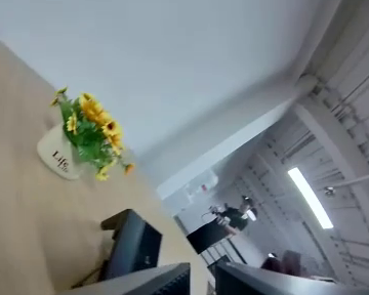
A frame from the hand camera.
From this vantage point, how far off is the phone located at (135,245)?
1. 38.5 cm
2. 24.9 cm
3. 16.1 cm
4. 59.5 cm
2
